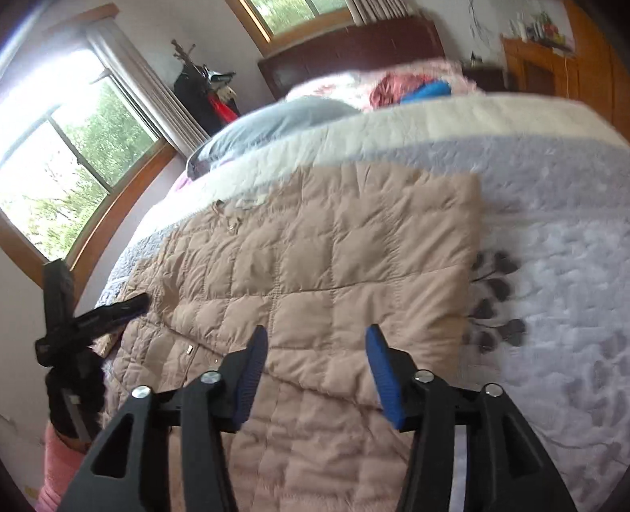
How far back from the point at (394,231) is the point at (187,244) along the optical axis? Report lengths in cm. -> 16.8
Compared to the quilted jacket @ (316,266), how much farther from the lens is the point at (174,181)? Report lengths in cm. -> 139.6
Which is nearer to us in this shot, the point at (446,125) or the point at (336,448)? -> point at (336,448)
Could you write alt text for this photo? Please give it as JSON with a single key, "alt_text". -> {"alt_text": "A beige quilted garment spread out on a bed in a bright bedroom, with black gripper fingers in the foreground."}
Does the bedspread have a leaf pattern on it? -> Yes, dark leaves on grey.
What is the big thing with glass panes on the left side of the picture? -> It's a window with a wooden frame, with green trees visible outside.
